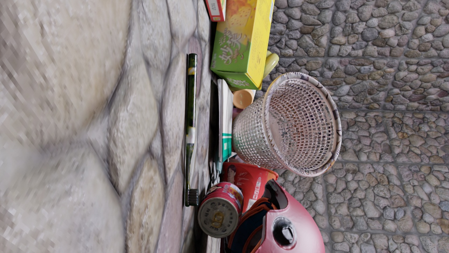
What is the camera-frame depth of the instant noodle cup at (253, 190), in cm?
75.5
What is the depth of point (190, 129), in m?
0.383
